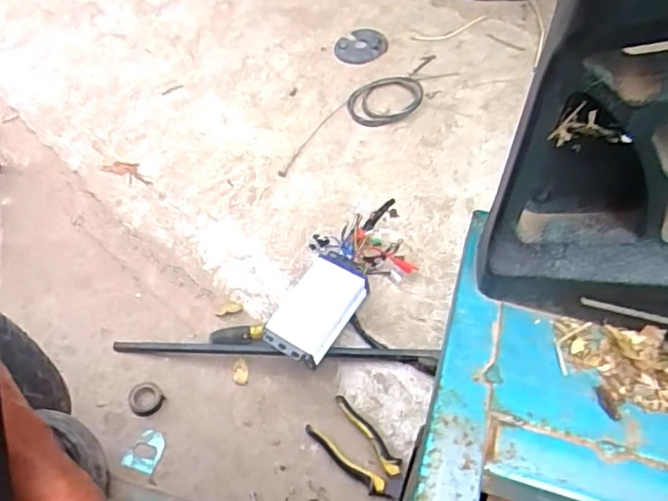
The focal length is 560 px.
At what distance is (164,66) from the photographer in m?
1.345

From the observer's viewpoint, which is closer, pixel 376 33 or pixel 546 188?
pixel 546 188

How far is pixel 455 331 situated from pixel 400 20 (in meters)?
1.263

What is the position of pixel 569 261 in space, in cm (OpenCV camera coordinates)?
(8.7, 0.4, 21.5)

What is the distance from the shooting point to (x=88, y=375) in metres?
0.871

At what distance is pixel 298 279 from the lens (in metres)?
0.915

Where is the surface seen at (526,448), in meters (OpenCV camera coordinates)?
(0.064, 0.067, 0.194)

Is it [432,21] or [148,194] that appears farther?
[432,21]

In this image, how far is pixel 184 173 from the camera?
1.137 m

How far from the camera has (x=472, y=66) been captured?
3.921ft

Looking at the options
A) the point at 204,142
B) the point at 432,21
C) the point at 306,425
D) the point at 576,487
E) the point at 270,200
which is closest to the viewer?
the point at 576,487

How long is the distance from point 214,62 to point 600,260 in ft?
4.020

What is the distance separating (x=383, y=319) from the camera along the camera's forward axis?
87.0 centimetres

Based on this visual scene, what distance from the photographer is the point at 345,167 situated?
1067 mm

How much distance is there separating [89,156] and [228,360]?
0.634 m

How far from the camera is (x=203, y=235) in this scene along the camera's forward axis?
3.395 feet

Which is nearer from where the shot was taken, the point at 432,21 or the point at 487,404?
the point at 487,404

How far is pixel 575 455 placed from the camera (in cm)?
19.3

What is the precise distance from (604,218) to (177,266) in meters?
0.890

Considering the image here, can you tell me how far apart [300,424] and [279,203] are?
0.407m

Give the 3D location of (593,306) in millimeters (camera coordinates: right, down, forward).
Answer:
(98, 21, 222)

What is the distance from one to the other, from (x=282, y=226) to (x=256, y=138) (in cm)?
25.5

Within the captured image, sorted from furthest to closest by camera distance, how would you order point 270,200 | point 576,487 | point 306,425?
point 270,200, point 306,425, point 576,487
